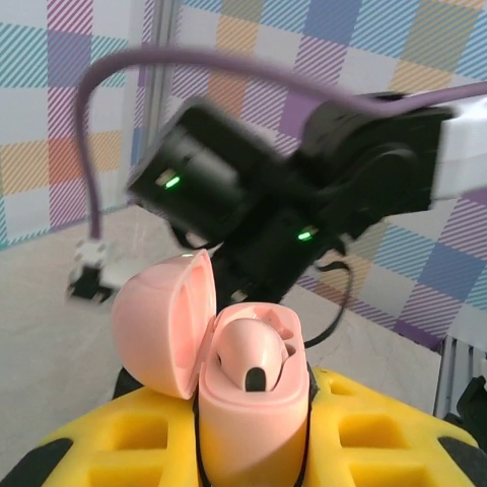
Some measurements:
In the real world, how wide is the seated earbud? Measure in centimetres. Leave out the unit.
Answer:
1.3
Checking: how far is the pale pink charging case from my camera right now? Measure in centimetres. Leave out the unit.
Answer:
6.5
